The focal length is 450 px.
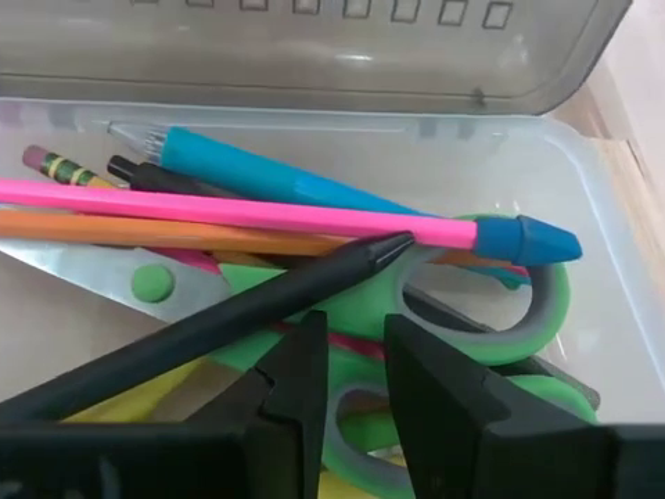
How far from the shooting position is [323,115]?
0.601ft

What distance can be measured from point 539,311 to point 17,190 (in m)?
0.141

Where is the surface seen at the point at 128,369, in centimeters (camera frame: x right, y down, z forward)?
(-4.7, 2.7, 10.1)

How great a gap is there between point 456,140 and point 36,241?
0.155m

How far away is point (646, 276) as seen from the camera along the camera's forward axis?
178 millimetres

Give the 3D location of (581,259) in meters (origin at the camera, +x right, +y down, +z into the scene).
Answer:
(0.094, 0.004, 0.174)

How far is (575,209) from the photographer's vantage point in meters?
0.184

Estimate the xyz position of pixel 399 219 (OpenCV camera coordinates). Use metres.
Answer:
(0.017, -0.008, 0.115)

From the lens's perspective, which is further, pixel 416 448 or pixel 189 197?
pixel 189 197

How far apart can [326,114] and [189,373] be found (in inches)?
4.48

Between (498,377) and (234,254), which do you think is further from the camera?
(234,254)

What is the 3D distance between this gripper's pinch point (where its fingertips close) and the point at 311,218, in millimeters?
30

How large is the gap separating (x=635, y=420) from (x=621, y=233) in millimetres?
72

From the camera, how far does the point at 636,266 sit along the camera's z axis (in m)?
0.178

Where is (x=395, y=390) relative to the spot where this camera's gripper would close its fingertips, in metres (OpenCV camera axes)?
(0.007, 0.010, -0.016)

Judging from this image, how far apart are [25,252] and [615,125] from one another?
0.784 feet

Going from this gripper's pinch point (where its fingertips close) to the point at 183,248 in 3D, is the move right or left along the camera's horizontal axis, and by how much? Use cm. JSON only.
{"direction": "left", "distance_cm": 4.5}

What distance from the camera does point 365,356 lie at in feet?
0.368

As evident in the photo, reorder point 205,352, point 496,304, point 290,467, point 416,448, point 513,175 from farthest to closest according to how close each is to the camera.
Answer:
1. point 513,175
2. point 496,304
3. point 205,352
4. point 416,448
5. point 290,467

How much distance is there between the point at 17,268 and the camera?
0.443 ft

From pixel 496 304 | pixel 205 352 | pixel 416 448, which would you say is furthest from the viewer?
pixel 496 304

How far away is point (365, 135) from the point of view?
18.3 cm

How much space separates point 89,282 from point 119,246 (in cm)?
1.2

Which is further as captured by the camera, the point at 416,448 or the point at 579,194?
the point at 579,194

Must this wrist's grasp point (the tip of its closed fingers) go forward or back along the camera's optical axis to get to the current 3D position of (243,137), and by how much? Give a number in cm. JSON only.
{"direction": "forward", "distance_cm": 6.3}

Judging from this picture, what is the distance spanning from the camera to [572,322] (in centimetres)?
16.3

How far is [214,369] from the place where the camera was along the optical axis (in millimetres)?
131
